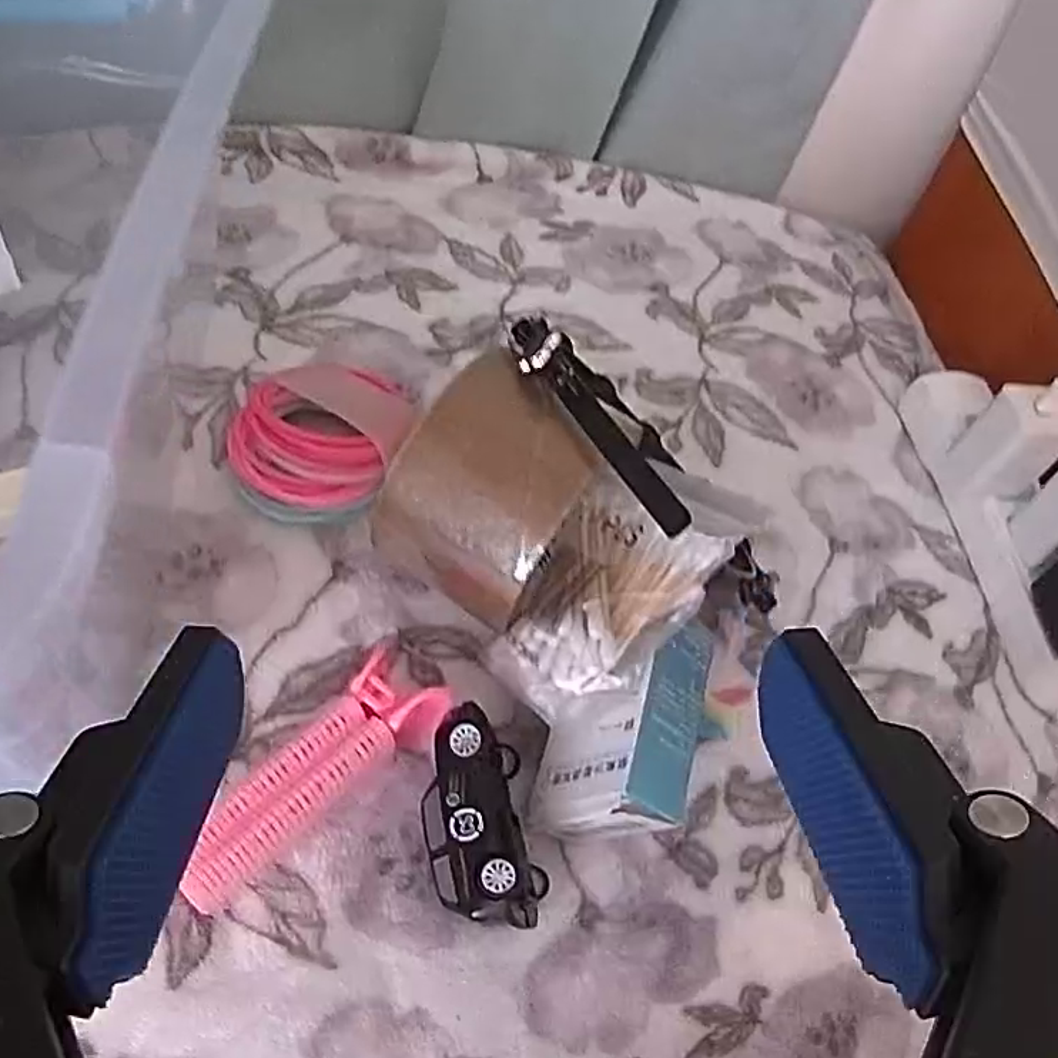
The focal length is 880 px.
Question: Tell me if the brown tape roll would slide into a 5 in opening without touching the sides. (Y/N)
Answer: Y

Question: How far away from the viewer does the pink hair roller clip at pixel (368, 723) sit in inches? Reply in plain English.
Answer: Along the camera's viewing axis, the pink hair roller clip at pixel (368, 723) is 10.1 in out.

